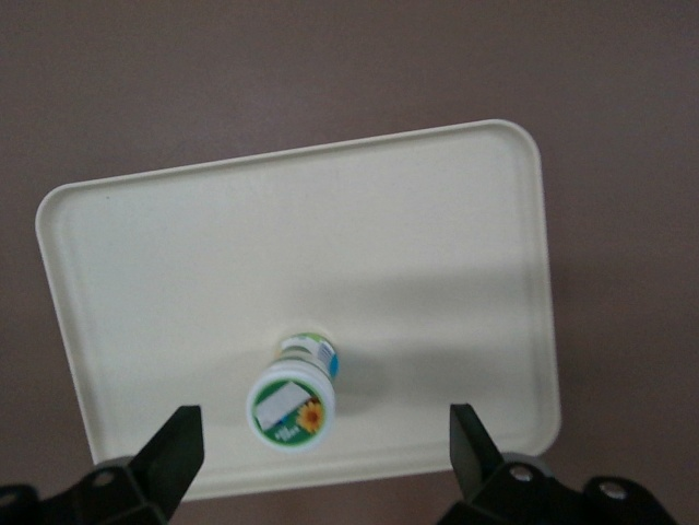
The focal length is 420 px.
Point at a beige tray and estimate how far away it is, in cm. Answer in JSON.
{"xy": [328, 240], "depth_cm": 32.7}
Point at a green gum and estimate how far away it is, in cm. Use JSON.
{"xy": [292, 403], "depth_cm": 25.2}
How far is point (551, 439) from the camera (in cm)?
33.6
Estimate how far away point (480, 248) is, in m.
0.33
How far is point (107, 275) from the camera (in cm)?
33.4
